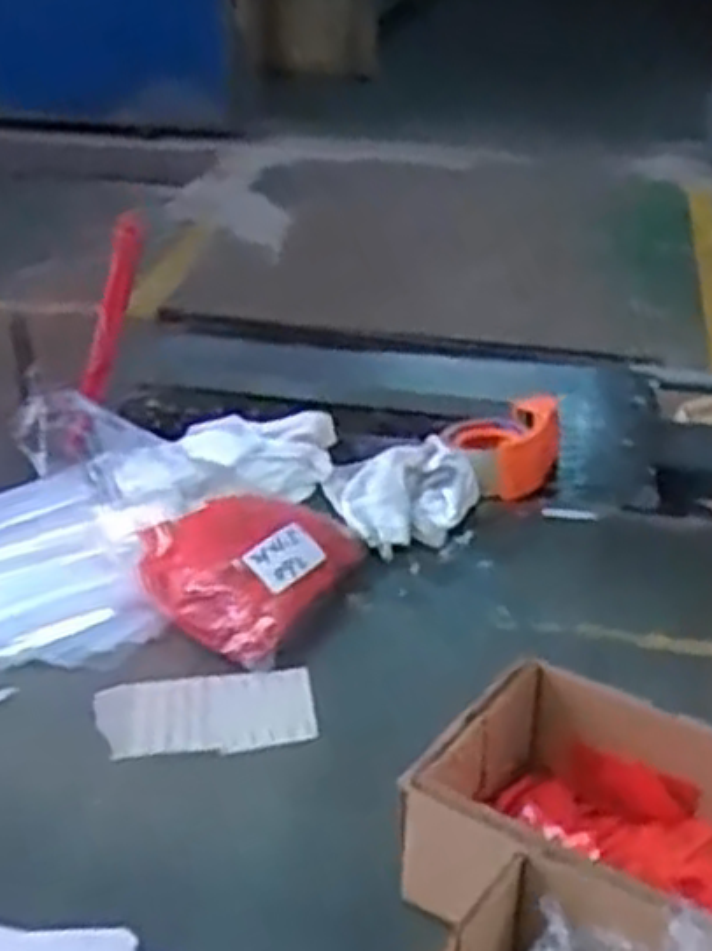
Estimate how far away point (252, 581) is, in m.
0.96
